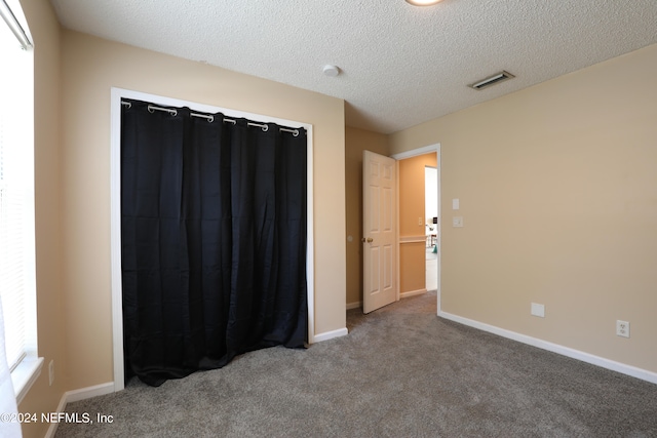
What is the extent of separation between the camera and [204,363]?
2285 mm

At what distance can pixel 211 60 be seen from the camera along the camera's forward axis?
2.31m

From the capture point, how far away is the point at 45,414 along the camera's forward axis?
1.55 metres

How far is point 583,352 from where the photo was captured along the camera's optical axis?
2.43 metres

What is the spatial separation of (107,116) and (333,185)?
1873mm

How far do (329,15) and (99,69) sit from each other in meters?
1.59

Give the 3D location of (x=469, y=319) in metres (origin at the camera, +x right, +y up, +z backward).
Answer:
(1.58, -1.13, -3.29)

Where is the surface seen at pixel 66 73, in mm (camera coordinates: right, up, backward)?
(-1707, 949, -1906)

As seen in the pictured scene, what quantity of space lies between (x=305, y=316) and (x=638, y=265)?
2.64m

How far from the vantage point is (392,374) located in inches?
87.7

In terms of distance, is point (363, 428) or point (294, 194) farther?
point (294, 194)

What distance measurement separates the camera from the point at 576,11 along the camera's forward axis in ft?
5.73

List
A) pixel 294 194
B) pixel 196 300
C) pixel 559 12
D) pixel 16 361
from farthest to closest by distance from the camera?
pixel 294 194 > pixel 196 300 > pixel 559 12 > pixel 16 361

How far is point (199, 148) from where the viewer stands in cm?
230

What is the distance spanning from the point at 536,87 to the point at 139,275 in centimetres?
371

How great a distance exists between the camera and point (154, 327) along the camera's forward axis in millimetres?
2115

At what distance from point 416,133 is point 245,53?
8.13ft

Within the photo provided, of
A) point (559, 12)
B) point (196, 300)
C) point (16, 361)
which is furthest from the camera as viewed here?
point (196, 300)

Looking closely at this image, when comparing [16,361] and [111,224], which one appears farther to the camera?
[111,224]

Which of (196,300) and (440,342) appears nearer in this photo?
(196,300)

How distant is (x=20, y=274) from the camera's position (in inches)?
57.1

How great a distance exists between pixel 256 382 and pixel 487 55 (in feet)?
9.78

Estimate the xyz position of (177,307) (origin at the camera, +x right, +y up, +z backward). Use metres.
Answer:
(-1.13, -0.66, -2.19)
